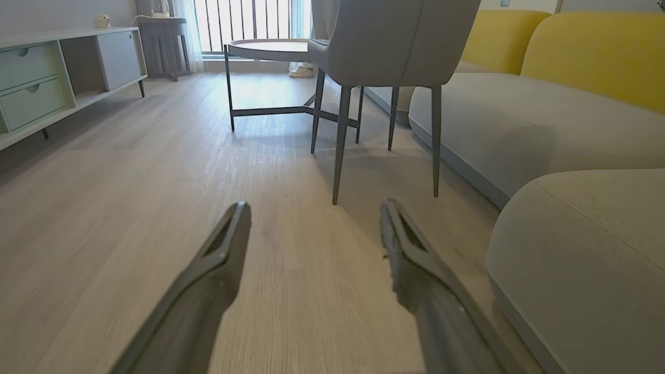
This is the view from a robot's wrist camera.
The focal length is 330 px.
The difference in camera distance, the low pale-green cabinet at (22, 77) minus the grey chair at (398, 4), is 40.6 centimeters.
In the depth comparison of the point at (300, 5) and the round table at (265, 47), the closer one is the round table at (265, 47).
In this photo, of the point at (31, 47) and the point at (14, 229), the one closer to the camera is the point at (14, 229).
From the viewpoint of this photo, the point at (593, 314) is 48.2 centimeters away.
